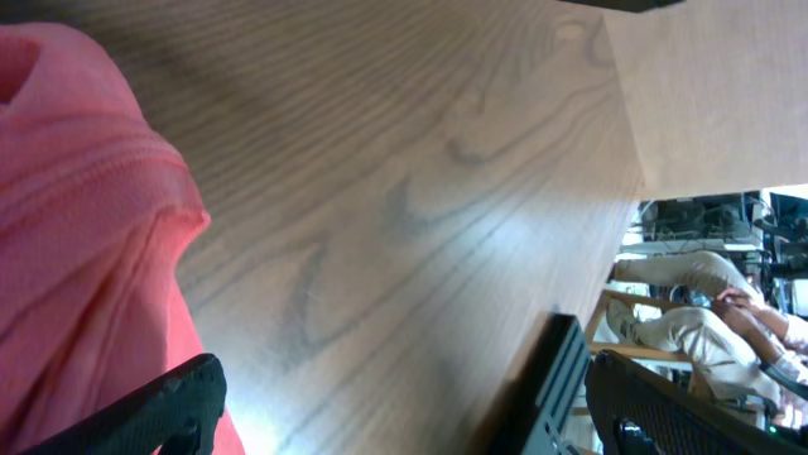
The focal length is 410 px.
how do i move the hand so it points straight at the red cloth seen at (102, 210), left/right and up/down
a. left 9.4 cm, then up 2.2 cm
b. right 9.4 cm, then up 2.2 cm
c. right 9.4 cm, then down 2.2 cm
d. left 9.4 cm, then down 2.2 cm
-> a.
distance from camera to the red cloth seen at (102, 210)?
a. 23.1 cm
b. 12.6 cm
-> b.
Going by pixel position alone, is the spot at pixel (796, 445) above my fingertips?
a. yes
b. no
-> b.
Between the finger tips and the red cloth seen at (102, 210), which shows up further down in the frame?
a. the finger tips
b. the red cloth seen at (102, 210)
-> a.
